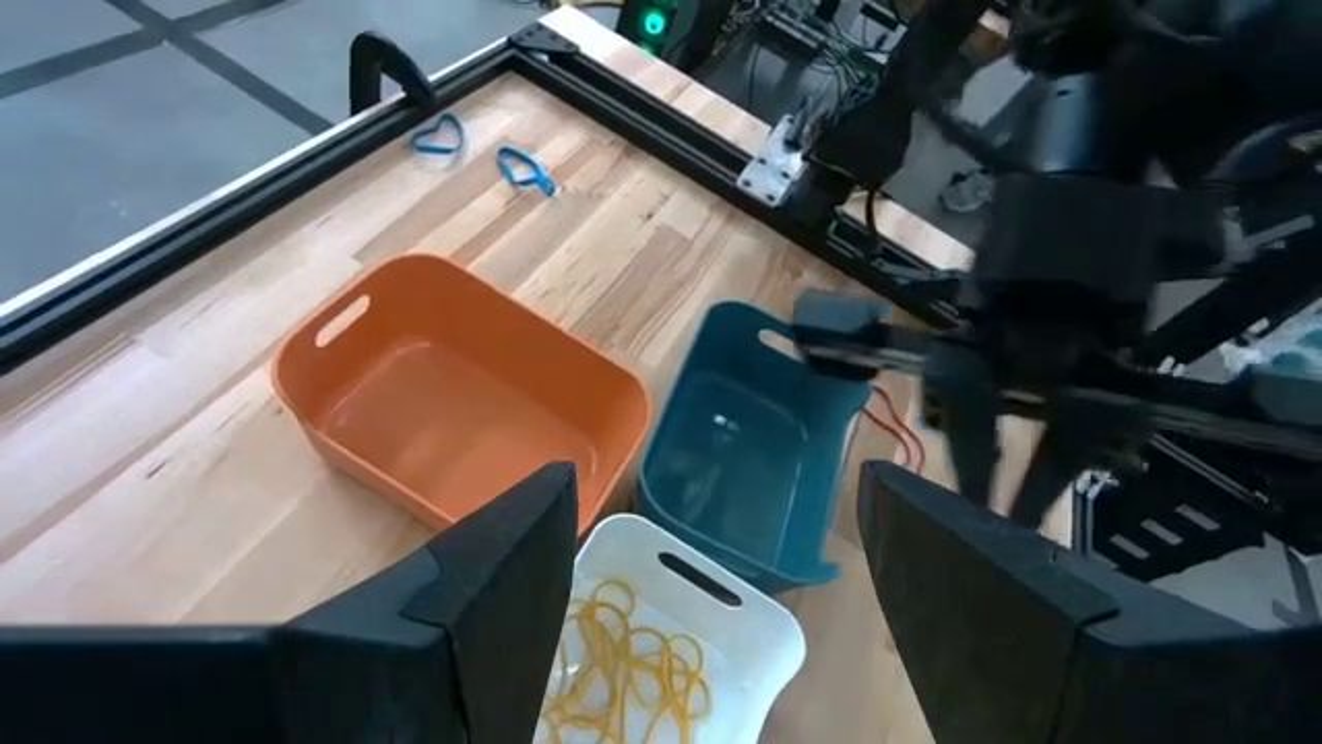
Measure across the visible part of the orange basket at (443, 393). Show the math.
True size ≈ 15.1 cm
Opposite edges: (396, 500), (517, 305)
Apparent size = √((517 − 396)² + (500 − 305)²) = 229 px
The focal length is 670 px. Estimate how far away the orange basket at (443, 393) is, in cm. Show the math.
Depth = focal length × true size / apparent size = 670 × 15.1 / 229 = 44.2 cm
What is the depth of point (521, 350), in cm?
47.8
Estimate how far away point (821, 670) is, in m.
0.461
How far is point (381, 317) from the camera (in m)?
0.460
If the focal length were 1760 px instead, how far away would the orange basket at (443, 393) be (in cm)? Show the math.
Depth = focal length × true size / apparent size = 1760 × 15.1 / 229 = 116.1 cm
